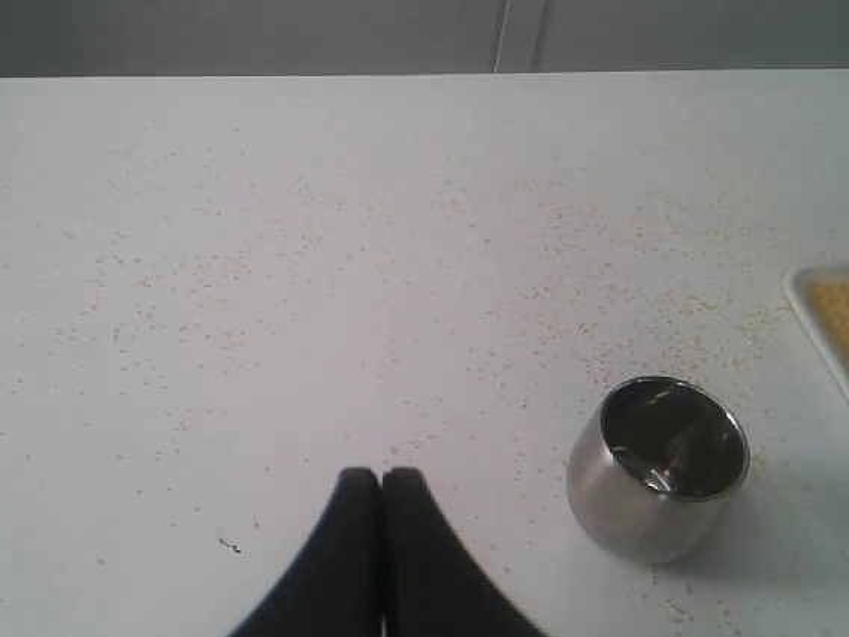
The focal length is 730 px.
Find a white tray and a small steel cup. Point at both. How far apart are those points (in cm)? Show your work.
White tray: at (797, 277), depth ~ 49.9 cm
Small steel cup: at (658, 464), depth ~ 39.1 cm
Gap across the image ~ 17.1 cm
Depth gap = 49.9 - 39.1 = 10.8 cm
Distance = sqrt(gap across the image**2 + depth gap**2) = sqrt(17.1**2 + 10.8**2) = 20.2 cm
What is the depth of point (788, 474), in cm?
40.9
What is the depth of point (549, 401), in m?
0.438
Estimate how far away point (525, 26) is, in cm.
105.7
